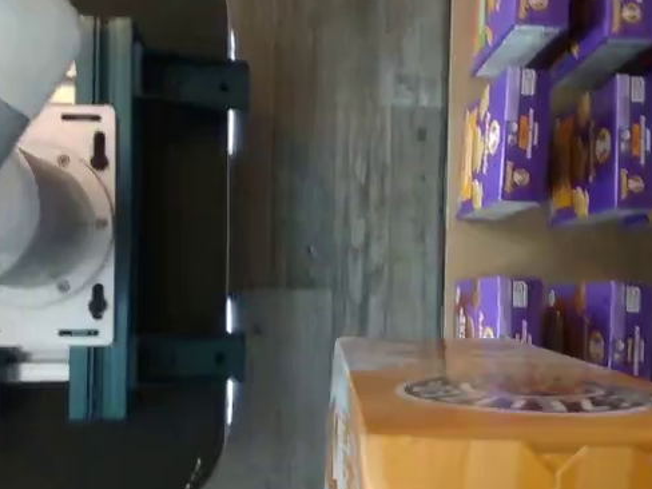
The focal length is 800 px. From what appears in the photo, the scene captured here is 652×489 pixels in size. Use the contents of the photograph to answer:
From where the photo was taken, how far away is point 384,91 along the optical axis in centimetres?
108.0

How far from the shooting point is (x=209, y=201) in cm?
73.1

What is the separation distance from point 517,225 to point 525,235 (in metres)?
0.017

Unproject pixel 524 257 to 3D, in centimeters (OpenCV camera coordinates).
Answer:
(25.0, 1.6, 100.0)

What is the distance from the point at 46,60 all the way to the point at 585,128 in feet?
2.150

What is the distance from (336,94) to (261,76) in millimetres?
101

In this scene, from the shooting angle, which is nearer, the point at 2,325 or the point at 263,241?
the point at 2,325

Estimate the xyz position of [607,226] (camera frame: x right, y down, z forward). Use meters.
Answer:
(0.357, -0.023, 1.008)

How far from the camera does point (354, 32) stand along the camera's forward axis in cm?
108.4

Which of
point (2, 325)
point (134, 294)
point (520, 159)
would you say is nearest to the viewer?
point (2, 325)

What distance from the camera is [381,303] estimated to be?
1060mm

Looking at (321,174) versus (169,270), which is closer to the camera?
(169,270)

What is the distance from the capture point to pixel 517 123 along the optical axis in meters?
0.810

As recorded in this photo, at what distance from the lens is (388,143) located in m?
1.076

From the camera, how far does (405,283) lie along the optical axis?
106.4 cm

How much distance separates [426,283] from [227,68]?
0.464 m

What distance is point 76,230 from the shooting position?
0.623m

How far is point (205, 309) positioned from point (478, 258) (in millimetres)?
407

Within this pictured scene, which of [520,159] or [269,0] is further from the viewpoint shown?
[269,0]

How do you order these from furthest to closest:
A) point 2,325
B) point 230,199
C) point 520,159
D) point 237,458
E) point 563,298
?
1. point 237,458
2. point 563,298
3. point 520,159
4. point 230,199
5. point 2,325

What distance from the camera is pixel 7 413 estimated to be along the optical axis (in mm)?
696

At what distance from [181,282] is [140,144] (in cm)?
12.4

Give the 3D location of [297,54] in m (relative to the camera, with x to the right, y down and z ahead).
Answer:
(-0.038, -0.252, 1.079)
